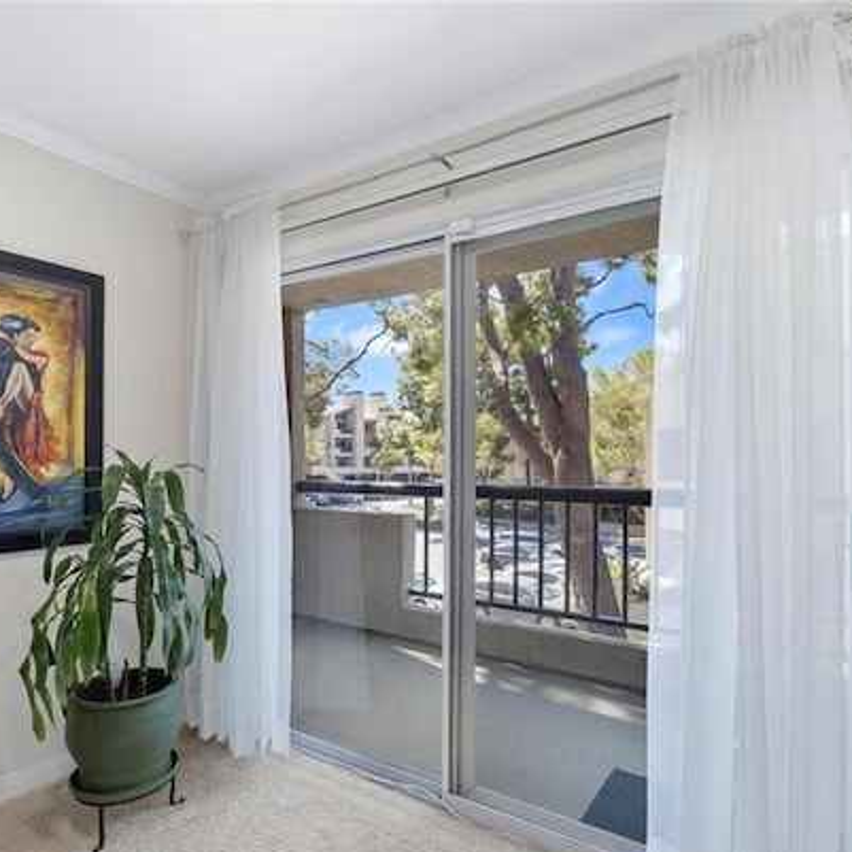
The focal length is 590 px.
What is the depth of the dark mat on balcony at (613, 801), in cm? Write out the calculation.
Edges: (581, 817), (646, 840)
Actual size ≈ 23.0 cm
Apparent size = sqrt((646 - 581)^2 + (840 - 817)^2) = 69 px
Distance from the camera = focal length * actual size / apparent size = 590 * 23.0 / 69 = 196.7 cm
